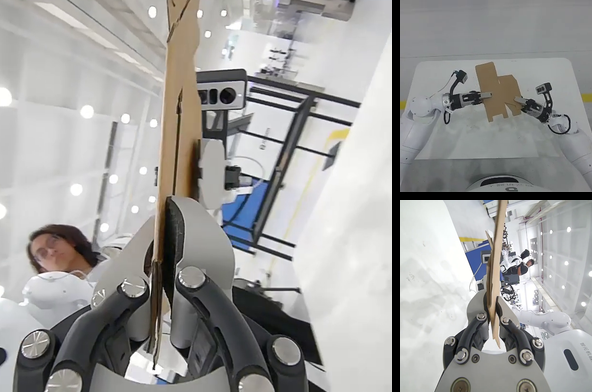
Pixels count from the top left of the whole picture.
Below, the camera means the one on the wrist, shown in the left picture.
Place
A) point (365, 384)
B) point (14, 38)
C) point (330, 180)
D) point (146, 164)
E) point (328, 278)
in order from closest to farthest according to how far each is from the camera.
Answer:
1. point (365, 384)
2. point (328, 278)
3. point (330, 180)
4. point (14, 38)
5. point (146, 164)

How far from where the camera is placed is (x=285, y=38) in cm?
483.4

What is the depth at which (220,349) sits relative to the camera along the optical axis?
6.7 centimetres

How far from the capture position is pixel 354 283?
38.1cm

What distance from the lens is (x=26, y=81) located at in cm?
298.0

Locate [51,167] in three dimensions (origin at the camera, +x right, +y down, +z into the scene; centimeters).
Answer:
(-211.6, -38.8, 358.6)

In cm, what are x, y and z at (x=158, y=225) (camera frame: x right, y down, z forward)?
(-1.8, 1.4, 11.1)

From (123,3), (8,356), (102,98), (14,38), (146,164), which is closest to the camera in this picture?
(8,356)

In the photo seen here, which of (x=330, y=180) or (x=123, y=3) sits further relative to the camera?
(x=123, y=3)

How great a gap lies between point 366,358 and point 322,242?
1.006ft

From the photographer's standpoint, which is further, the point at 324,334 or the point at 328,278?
the point at 328,278

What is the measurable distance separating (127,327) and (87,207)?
4.82 meters

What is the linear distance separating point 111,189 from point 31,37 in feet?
8.74

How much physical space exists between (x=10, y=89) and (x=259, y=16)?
164.58 inches

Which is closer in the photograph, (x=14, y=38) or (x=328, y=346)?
(x=328, y=346)

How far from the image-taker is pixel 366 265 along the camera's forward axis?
368 millimetres

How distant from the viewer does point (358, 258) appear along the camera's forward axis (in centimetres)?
39.6

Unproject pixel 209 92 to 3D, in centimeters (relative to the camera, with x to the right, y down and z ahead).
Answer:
(1.0, -11.2, 29.4)

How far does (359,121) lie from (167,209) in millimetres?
625

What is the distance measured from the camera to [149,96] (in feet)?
17.28

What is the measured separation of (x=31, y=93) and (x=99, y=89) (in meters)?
1.22

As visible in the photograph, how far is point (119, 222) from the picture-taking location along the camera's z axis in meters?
5.26

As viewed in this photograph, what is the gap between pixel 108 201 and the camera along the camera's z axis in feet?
15.96
